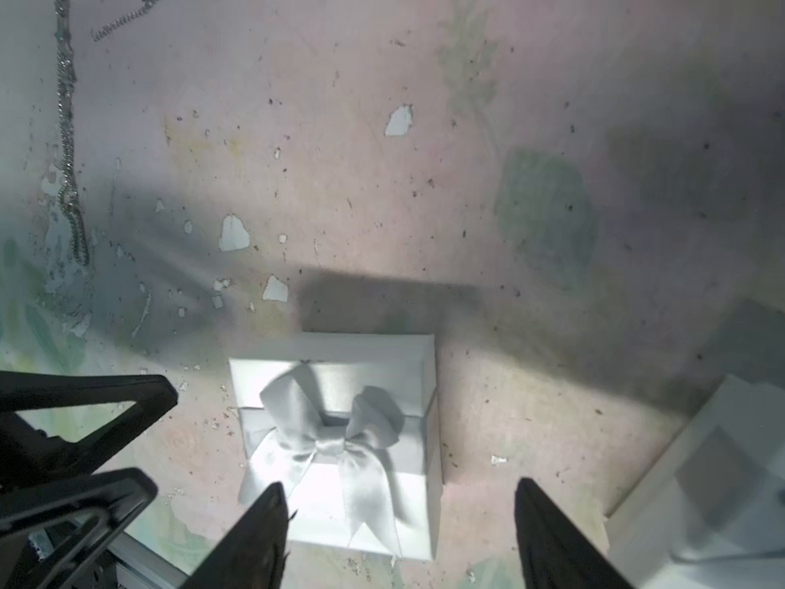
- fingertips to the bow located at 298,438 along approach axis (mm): 29
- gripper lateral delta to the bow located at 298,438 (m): left by 0.037
